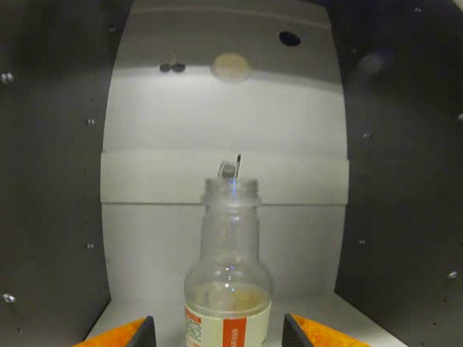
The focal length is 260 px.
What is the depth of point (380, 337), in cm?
23.1
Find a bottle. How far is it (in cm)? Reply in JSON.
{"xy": [227, 286], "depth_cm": 15.3}
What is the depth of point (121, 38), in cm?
30.1
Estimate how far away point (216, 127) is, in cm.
33.3
